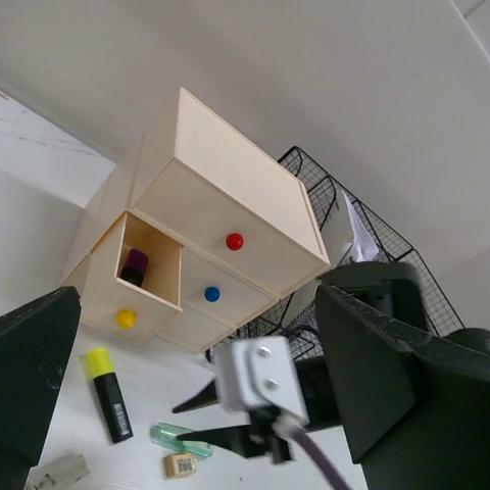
**If a vertical line is drawn on the image halfway between the red knob located at <235, 240> and the yellow knob located at <127, 316>, is the yellow knob located at <127, 316> to its left or right?**
left

**Sweeping your eyes across this photo in one direction, from which side, right or left, should you start so that the red knob located at <235, 240> is seen before the yellow knob located at <127, 316>?**
right

